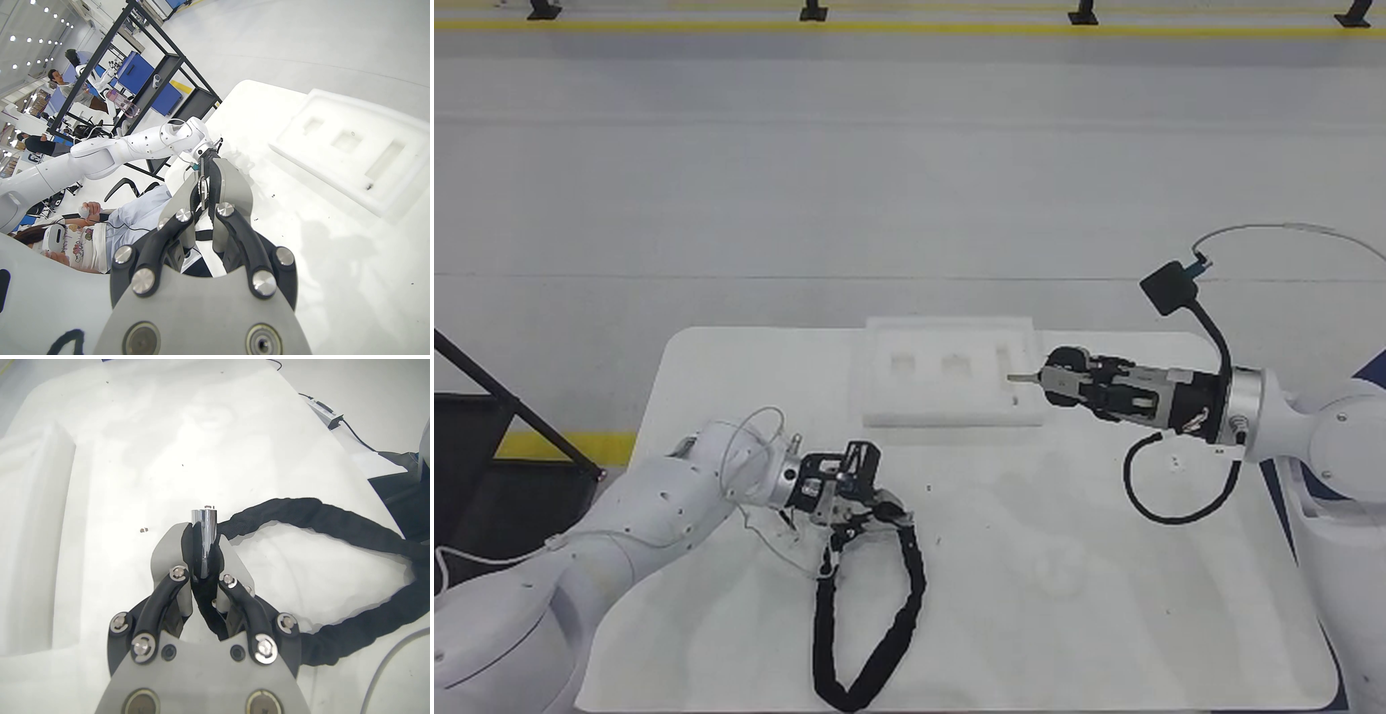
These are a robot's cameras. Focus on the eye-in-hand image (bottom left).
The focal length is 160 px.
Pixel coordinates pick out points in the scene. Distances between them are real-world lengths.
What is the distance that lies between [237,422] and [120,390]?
26.6 centimetres

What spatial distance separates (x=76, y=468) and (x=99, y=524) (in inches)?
4.68

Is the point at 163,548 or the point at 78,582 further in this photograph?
the point at 78,582

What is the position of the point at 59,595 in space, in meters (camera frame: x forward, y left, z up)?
(0.165, 0.159, -0.060)

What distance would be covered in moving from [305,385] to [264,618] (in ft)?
6.823

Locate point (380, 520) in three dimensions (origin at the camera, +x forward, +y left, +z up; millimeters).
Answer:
(172, -202, 22)

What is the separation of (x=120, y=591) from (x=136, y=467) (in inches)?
6.61

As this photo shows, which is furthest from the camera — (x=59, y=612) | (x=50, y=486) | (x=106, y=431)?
(x=106, y=431)

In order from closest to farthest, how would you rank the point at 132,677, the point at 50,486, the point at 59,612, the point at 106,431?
the point at 132,677
the point at 59,612
the point at 50,486
the point at 106,431

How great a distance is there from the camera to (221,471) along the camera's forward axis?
214mm

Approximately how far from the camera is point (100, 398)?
1.000 feet

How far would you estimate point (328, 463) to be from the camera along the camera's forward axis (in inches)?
8.18

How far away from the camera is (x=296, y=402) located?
0.261 meters

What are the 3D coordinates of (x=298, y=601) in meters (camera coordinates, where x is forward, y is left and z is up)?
(0.148, -0.087, -0.058)

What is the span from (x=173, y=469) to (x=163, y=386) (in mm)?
230

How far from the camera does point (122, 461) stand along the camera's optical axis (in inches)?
9.13

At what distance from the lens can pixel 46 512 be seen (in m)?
0.179

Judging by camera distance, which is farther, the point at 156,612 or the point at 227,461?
the point at 227,461

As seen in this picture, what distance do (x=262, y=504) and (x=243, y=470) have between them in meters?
0.066

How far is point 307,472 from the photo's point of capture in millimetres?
204

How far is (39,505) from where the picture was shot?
0.566 feet

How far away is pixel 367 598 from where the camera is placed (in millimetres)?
144

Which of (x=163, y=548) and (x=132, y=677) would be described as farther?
(x=163, y=548)
